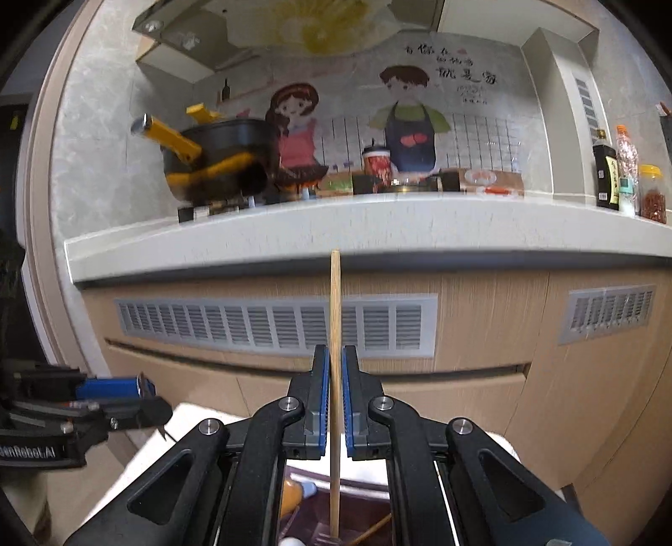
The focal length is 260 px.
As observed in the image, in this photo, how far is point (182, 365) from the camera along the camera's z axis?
0.40m

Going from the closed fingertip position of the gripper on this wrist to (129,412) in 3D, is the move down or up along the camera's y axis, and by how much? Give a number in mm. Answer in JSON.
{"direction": "down", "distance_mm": 27}

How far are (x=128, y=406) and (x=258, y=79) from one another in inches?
41.52

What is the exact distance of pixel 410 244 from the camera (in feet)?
0.78

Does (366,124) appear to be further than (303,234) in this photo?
Yes

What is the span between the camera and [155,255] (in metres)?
0.30

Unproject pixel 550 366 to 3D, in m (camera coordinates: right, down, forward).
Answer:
(0.312, 0.116, 0.262)

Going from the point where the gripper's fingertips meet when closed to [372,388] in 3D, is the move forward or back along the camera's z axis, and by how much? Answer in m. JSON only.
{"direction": "back", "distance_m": 0.039}

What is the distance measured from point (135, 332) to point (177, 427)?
206 millimetres

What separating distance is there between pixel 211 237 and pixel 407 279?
0.750ft

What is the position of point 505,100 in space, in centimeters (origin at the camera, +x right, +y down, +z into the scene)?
(58.8, -63.5, 56.8)

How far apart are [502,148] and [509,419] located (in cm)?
79.4

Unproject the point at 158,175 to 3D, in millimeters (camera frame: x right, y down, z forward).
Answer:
(-612, -381, 688)

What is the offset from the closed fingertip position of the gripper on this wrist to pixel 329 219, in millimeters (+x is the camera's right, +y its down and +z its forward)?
(-6, -100, 118)

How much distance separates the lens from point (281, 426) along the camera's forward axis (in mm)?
69

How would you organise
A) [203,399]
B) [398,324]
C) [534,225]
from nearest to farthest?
[534,225] → [398,324] → [203,399]

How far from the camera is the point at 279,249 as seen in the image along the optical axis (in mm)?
266

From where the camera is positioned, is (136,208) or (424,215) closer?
(424,215)

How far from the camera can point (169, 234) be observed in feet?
0.95

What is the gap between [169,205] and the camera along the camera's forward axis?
0.76m

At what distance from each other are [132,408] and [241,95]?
1.05 metres

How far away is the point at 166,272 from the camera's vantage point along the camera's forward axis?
0.34m

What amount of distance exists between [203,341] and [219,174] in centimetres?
33.7

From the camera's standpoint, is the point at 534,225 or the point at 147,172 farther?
the point at 147,172

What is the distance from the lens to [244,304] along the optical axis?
323mm

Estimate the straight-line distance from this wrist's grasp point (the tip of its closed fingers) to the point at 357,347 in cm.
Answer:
18.5

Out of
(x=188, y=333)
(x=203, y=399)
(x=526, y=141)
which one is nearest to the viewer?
(x=188, y=333)
